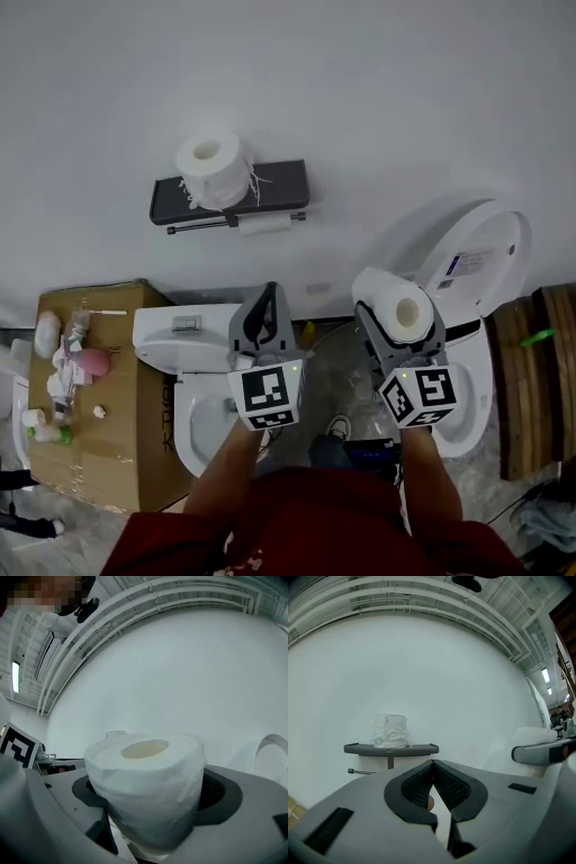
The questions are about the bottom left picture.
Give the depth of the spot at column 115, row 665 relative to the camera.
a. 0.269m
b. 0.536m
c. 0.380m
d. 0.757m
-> d
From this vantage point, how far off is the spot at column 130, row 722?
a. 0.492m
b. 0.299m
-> a
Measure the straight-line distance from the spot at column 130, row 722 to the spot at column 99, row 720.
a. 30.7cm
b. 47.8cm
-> a
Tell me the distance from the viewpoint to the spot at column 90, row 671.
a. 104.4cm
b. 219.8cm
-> a
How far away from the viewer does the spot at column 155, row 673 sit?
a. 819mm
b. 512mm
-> b
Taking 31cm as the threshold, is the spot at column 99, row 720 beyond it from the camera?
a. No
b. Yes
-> b
